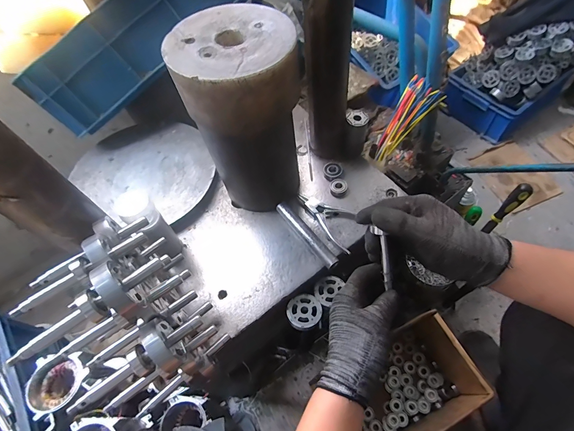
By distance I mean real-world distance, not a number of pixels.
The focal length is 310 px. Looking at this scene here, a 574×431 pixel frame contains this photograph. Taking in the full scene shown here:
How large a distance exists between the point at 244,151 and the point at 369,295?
24.0cm

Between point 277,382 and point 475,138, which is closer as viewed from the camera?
point 277,382

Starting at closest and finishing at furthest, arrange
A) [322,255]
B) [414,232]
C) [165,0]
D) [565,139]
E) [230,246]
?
[414,232], [322,255], [230,246], [165,0], [565,139]

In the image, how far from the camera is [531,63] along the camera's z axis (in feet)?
3.179

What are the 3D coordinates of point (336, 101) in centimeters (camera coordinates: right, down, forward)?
(8.1, -18.0, 50.3)

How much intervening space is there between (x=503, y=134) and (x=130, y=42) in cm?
116.3

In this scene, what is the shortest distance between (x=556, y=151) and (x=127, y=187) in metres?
1.353

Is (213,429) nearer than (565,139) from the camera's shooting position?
Yes

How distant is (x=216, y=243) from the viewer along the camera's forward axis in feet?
1.697

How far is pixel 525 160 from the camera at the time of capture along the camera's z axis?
1.071m

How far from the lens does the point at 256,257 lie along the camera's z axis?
492 millimetres

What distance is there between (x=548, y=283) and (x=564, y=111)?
1.288 meters

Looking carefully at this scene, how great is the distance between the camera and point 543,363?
41.0cm

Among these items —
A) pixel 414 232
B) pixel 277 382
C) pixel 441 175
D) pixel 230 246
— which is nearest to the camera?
pixel 414 232

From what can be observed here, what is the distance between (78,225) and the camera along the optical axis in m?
0.368

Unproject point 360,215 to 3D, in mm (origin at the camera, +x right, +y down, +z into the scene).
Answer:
(90, 1, 371)

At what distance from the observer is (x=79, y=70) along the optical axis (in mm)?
561

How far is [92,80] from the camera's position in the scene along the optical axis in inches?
22.54

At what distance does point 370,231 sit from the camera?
361mm

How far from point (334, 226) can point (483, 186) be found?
2.632ft

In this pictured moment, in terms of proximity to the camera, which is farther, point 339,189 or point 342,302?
point 339,189

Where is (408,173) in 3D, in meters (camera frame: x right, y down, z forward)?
(0.262, -0.089, 0.657)

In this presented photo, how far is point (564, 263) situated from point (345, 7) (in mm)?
387
